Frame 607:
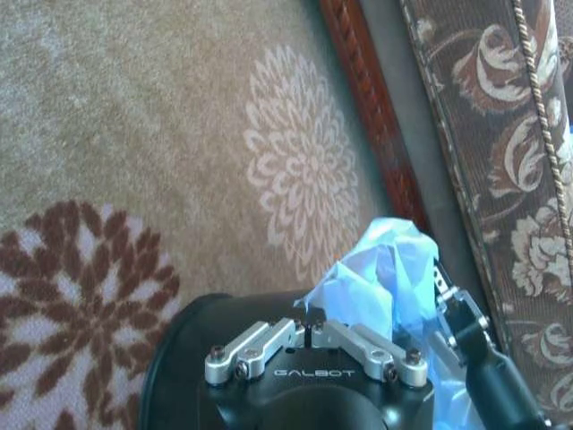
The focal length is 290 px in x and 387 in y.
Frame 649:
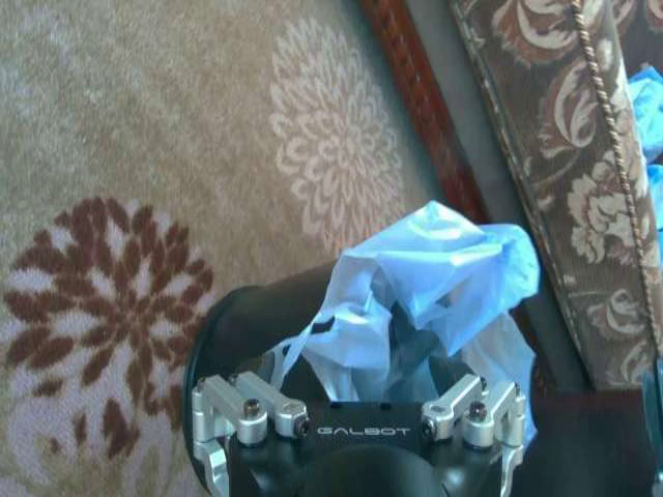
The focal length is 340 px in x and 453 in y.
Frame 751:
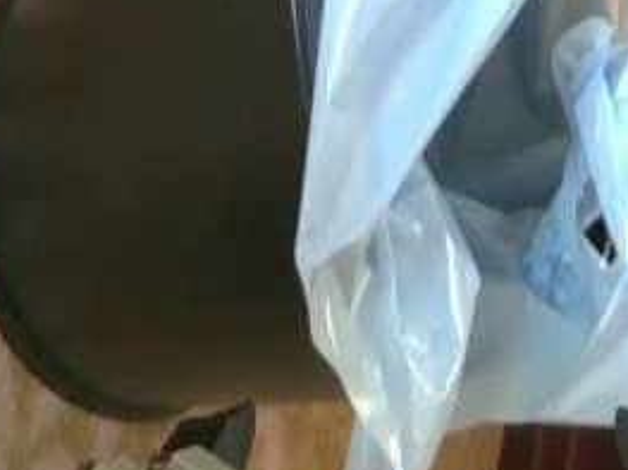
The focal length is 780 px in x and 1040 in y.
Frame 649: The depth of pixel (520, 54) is 61 cm.
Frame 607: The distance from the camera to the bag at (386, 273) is 23 cm.
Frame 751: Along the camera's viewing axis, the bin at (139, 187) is 32 cm out.
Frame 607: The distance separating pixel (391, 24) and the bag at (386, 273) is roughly 56 cm.
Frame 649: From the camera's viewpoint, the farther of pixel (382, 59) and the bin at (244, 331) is pixel (382, 59).
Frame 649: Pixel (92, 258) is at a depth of 36 cm.
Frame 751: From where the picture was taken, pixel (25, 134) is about 37 cm away.
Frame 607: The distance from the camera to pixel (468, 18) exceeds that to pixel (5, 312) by 25 cm.
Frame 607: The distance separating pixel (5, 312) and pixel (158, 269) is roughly 15 cm.
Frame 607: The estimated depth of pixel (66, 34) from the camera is 34 cm.
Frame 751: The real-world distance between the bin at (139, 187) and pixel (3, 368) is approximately 16 cm.
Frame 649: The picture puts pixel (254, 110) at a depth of 56 cm.
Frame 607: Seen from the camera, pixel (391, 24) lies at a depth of 64 cm.
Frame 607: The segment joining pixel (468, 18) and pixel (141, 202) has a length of 60 cm.
